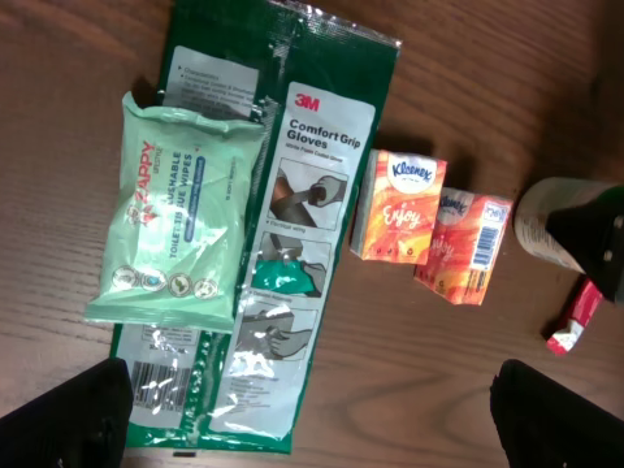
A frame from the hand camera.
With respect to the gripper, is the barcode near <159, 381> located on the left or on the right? left
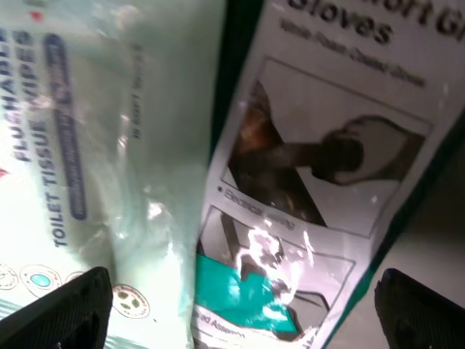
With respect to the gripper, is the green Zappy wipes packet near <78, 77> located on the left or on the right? left
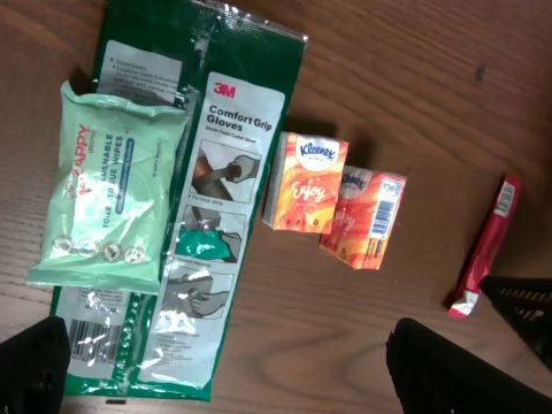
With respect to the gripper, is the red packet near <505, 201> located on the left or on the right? right
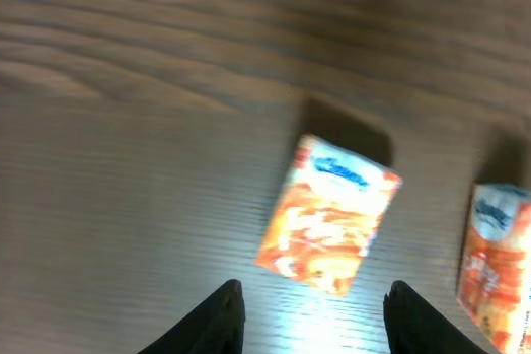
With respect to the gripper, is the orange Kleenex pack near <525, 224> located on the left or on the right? right
